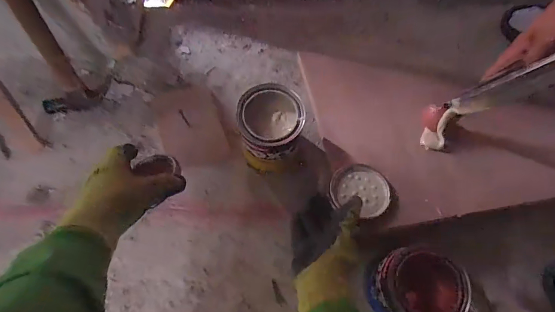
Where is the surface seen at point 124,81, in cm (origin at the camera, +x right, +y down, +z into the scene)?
(-29.3, -14.3, 65.5)

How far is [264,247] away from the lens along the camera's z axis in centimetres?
57.4

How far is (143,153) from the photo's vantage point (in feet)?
2.016

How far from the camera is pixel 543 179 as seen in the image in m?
0.540

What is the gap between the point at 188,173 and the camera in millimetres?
619

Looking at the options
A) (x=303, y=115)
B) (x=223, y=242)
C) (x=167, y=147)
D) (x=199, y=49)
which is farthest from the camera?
(x=199, y=49)

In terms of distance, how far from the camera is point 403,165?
0.610 metres

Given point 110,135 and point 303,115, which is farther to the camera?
point 110,135

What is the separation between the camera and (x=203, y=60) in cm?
68.9

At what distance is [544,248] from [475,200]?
120mm

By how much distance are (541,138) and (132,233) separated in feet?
2.184

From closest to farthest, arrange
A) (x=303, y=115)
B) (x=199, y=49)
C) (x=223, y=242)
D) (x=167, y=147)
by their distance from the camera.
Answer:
(x=303, y=115)
(x=223, y=242)
(x=167, y=147)
(x=199, y=49)

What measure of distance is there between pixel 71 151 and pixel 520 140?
74.6 centimetres

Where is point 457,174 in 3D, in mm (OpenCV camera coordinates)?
(308, 32, 585)

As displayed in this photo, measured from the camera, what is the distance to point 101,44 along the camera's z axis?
0.641m

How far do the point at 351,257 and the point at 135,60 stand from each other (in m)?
0.534

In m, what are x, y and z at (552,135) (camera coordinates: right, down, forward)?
(0.419, -0.031, 0.521)

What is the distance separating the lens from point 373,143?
626 mm

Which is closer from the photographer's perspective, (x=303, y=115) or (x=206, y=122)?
(x=303, y=115)

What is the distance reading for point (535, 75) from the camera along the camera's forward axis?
1.618 feet

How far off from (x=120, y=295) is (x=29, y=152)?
29.7 cm

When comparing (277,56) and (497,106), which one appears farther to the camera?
(277,56)

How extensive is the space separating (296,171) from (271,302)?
221 mm
